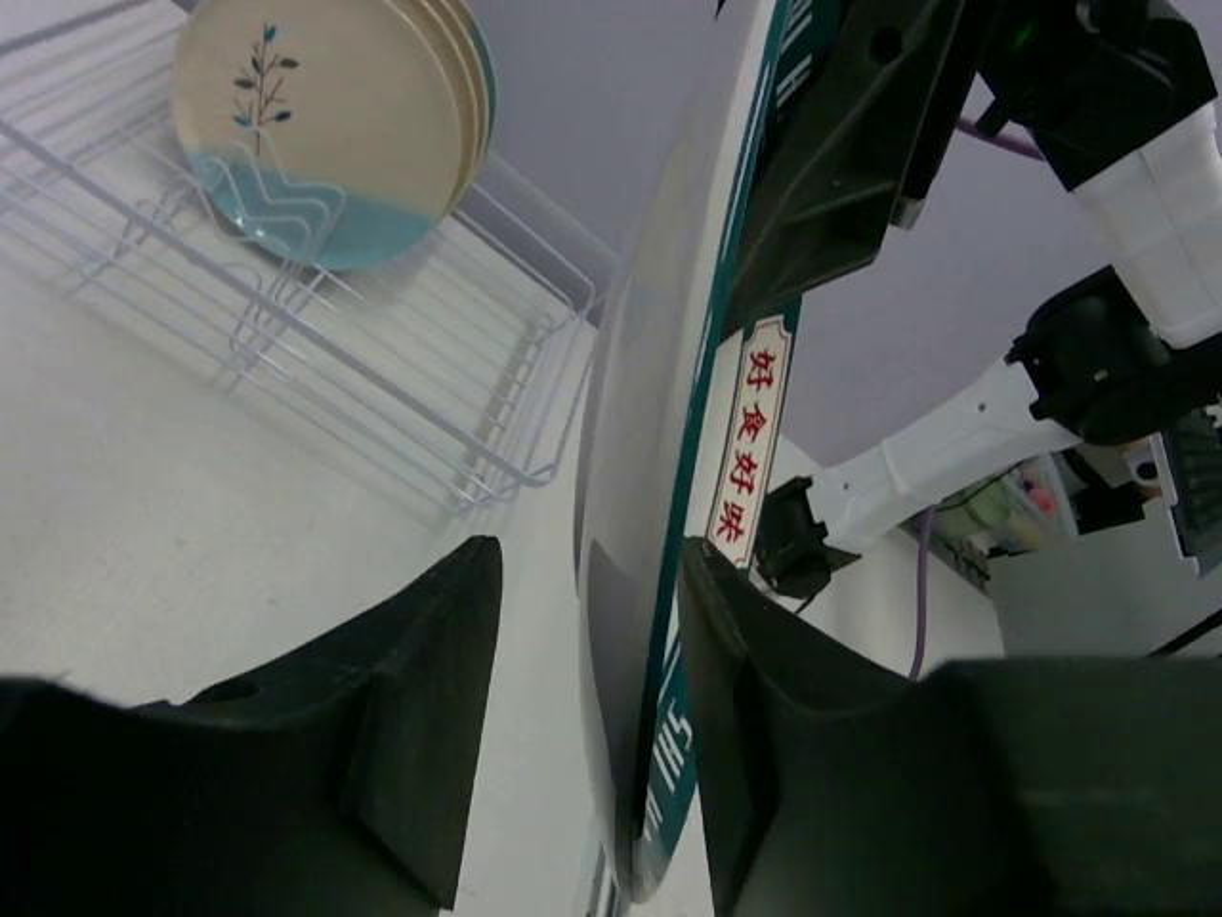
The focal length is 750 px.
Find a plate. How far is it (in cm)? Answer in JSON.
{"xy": [319, 125], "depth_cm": 56.4}
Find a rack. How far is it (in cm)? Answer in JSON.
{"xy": [417, 367], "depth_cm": 63.6}
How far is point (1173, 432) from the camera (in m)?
0.699
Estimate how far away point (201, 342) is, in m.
0.519
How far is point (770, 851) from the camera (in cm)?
7.3
